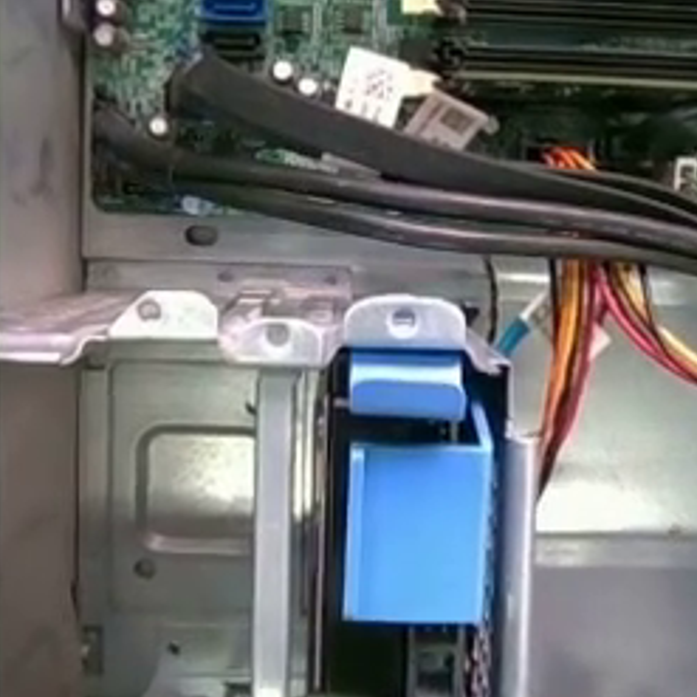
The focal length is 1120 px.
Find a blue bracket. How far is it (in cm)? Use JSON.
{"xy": [419, 495], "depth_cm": 16.5}
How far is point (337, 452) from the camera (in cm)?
16.5
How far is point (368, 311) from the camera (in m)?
0.162
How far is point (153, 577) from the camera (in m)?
0.323
